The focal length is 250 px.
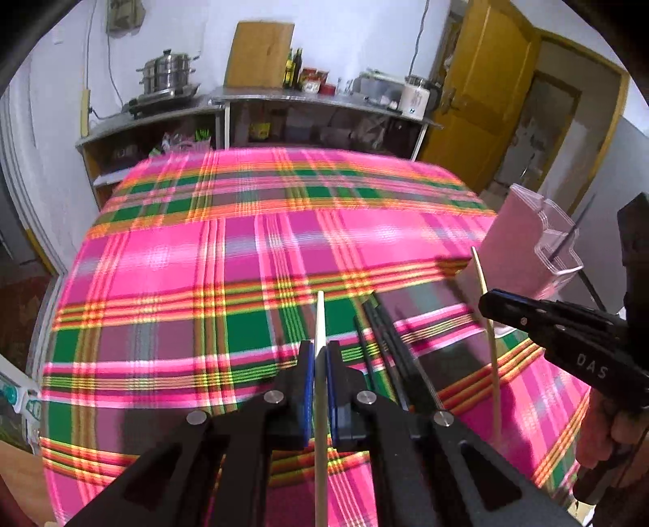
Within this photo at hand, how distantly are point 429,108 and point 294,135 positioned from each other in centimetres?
78.9

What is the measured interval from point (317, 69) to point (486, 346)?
1.57 metres

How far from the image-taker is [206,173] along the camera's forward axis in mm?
349

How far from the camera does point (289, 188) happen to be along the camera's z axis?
1.118 feet

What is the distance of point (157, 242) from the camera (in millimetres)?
237

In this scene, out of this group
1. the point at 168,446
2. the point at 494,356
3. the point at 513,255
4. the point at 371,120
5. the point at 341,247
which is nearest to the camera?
the point at 168,446

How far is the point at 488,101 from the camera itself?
1.02 m

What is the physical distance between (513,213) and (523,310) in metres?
0.13

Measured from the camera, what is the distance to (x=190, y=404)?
0.15 m

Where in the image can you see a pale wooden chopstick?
(320,324)

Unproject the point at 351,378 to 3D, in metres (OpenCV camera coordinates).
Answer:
(0.011, 0.036, 0.090)

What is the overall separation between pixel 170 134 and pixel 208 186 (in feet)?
2.97

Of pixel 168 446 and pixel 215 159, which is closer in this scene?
pixel 168 446

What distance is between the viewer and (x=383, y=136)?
1.41 m

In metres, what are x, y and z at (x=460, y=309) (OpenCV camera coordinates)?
(0.156, 0.029, 0.248)

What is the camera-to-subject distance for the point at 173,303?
195 mm

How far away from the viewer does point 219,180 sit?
1.108ft

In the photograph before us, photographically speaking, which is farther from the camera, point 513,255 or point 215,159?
point 215,159
